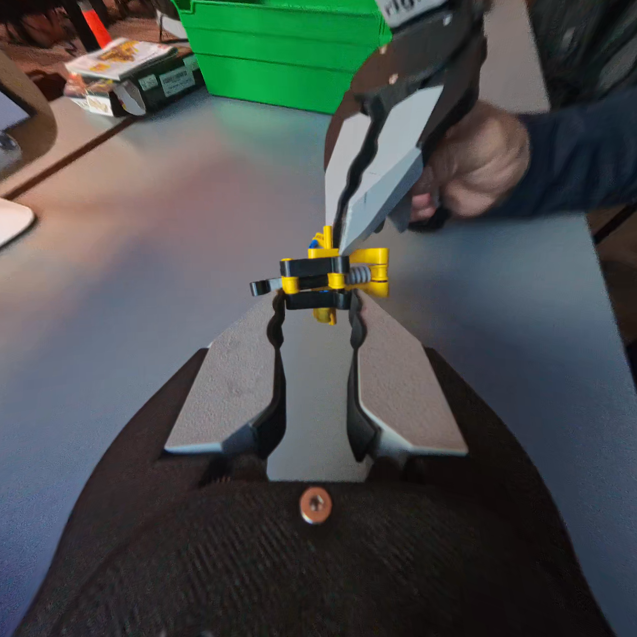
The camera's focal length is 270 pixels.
the grey table at (138, 241) / point (572, 352) distance (mm):
373
3D dist the green bin at (286, 58) to point (170, 209) (mm):
266
the small black-and-yellow lego assembly at (313, 276) to point (596, 236) straight line (mm):
1155
point (478, 454) → point (307, 151) length (mm):
377
viewer distance to point (140, 511) (mm):
52
camera depth of the small black-and-yellow lego assembly at (313, 276) (mm):
137
the green bin at (286, 58) distance from viewpoint (mm):
354
point (170, 209) camera range (mm):
281
